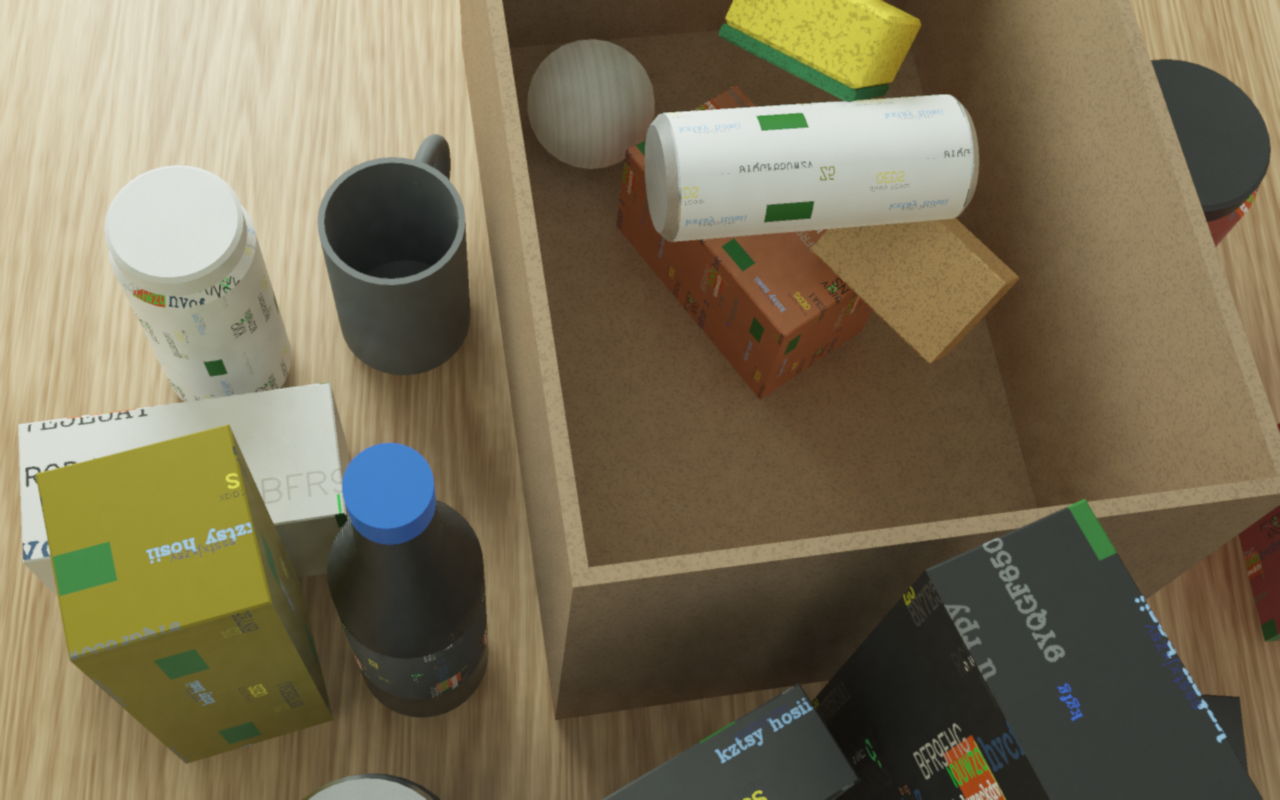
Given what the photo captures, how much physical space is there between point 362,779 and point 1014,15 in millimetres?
455

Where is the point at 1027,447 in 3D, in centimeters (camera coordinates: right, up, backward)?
(19.6, -2.4, -76.4)

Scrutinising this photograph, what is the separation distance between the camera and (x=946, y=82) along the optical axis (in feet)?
2.68

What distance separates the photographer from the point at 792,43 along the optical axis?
2.088 feet

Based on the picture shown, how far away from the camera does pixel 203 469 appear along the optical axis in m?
0.53

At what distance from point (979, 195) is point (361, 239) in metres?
0.32

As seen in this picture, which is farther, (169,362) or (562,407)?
(169,362)

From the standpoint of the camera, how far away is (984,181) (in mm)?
780

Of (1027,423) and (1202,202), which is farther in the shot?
(1027,423)

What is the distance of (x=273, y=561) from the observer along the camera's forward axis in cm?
57.6

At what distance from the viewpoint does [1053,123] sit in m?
0.69

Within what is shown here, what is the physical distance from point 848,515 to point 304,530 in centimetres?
26.6

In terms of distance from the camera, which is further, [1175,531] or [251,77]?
[251,77]

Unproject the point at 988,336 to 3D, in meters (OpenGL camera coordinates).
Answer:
(0.183, 0.033, -0.797)

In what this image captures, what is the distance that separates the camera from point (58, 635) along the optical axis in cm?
70.1

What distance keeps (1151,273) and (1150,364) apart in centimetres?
3.8

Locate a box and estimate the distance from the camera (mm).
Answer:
(919,278), 678 mm

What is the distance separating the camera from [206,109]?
818mm
